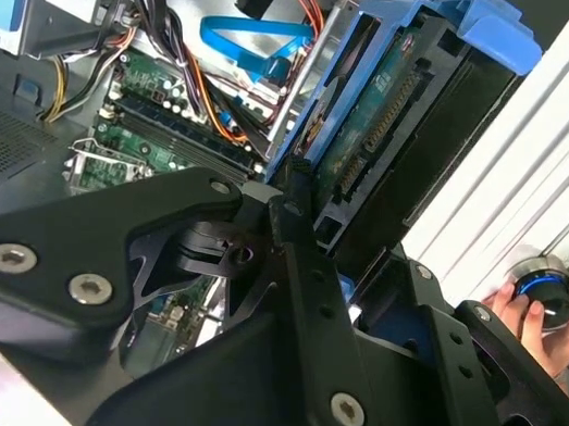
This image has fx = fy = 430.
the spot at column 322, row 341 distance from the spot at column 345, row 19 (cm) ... 22
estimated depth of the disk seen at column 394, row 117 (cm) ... 12
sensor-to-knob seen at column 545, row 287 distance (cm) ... 44
